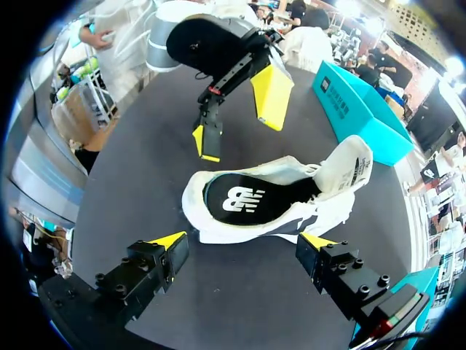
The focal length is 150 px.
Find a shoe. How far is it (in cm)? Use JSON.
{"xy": [284, 197], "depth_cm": 19.7}
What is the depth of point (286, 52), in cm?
77.7
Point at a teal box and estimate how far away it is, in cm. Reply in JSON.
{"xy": [357, 111], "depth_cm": 27.9}
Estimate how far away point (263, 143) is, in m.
0.324
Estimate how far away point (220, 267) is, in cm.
20.4
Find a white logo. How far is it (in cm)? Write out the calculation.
Pixel: (242, 197)
Endpoints: (243, 207), (244, 188)
Apparent size = √((244 - 243)² + (207 - 188)²) = 19 px
Real size ≈ 2.3 cm
Depth = focal length · real size / apparent size = 150 · 2.3 / 19 = 18.2 cm
